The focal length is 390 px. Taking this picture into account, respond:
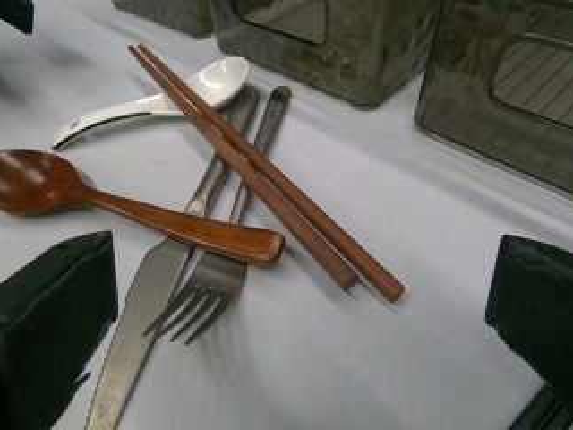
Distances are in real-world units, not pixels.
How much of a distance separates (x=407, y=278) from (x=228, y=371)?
0.259ft

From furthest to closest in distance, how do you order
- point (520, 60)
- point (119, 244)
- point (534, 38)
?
point (520, 60) > point (119, 244) > point (534, 38)

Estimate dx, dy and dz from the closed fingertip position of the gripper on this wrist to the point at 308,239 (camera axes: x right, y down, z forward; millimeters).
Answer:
(8, 4, 55)

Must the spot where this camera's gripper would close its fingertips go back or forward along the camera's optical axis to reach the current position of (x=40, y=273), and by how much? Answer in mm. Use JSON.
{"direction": "back", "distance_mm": 48}

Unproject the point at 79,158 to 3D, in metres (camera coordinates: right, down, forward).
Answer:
(-0.127, -0.035, 0.230)

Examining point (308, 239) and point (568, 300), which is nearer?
point (568, 300)

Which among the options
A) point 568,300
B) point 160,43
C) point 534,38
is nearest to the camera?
point 568,300

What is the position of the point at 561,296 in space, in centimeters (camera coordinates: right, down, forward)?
(4.9, 1.5, 7.3)

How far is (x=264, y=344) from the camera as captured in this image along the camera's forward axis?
0.478 ft

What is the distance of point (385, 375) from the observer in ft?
0.443

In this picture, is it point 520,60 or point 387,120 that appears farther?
point 520,60

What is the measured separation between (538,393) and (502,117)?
0.117 metres

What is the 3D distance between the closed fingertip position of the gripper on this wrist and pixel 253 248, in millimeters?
50

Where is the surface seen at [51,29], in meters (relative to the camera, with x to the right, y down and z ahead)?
(-0.238, -0.188, 0.376)

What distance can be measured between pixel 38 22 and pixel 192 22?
204mm

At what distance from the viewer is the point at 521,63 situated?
25.8 centimetres

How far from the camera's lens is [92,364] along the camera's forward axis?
14.2cm

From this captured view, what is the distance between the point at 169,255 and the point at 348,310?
8.1cm

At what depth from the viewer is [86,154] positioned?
9.15 inches

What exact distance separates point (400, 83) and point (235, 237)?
153 millimetres

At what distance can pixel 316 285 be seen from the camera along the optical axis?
0.161m

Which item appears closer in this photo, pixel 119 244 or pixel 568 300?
pixel 568 300

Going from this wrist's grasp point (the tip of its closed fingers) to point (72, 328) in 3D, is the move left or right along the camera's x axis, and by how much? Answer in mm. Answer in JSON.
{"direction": "left", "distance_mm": 40}

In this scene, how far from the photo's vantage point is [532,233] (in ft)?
0.565

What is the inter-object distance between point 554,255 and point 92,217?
0.193 m

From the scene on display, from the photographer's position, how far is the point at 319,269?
0.166m

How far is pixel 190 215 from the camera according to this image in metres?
0.177
